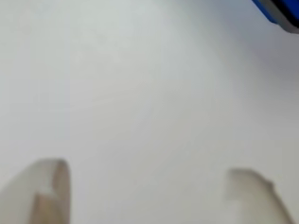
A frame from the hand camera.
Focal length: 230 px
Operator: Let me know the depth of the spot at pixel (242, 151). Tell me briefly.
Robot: Relative to the camera, the spot at pixel (242, 151) sits at a depth of 18.5 centimetres.
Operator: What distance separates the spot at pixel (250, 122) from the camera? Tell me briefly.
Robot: The spot at pixel (250, 122) lies at roughly 18.9 centimetres from the camera.
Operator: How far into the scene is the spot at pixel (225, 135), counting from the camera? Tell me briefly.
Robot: Looking through the camera, the spot at pixel (225, 135) is about 18.9 centimetres away.
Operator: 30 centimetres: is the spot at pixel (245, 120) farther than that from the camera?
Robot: No.
